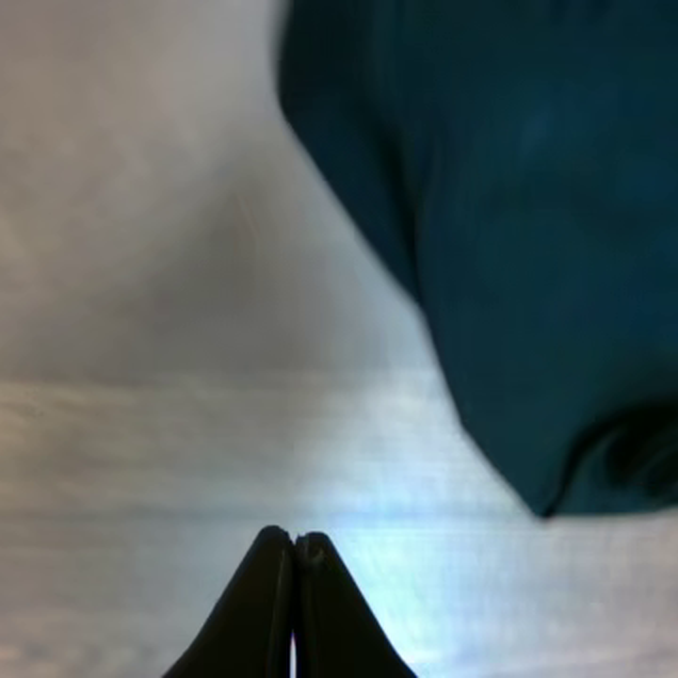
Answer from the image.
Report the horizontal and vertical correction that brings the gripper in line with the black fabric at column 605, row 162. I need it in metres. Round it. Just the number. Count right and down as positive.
[0.13, -0.02]
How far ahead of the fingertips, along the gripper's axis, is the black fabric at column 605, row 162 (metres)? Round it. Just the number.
0.20
